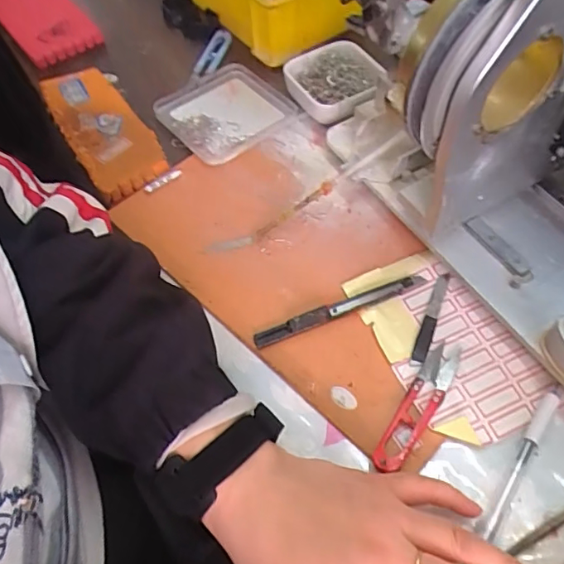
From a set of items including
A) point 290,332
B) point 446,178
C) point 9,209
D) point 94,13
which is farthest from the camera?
point 94,13

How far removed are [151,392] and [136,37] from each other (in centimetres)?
46.3

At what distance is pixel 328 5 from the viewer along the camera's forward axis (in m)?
0.441

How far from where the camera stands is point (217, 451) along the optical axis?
0.305 m

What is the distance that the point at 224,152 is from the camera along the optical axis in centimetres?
49.0

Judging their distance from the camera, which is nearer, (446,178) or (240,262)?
(446,178)

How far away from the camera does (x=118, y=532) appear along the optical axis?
409mm

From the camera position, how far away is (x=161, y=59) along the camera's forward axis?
580mm

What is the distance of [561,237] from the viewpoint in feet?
1.352

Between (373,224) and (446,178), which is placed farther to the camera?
(373,224)

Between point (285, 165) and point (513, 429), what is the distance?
0.941ft

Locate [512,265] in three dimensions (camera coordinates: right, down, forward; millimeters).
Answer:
(168, -12, 389)

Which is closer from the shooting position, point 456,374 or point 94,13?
point 456,374

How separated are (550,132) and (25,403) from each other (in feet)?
1.231

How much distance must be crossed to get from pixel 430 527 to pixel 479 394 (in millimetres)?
110

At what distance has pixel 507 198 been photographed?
42.2cm

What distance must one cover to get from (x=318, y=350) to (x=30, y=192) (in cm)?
22.0

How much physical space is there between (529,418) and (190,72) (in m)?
0.449

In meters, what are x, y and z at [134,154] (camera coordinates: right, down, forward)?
(-0.133, -0.115, 0.481)

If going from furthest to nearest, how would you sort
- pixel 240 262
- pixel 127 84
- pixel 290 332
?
pixel 127 84
pixel 240 262
pixel 290 332

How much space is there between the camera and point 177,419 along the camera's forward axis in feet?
0.993

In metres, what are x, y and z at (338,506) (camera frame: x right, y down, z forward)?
(0.031, 0.122, 0.289)

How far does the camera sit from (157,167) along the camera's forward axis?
0.479 m
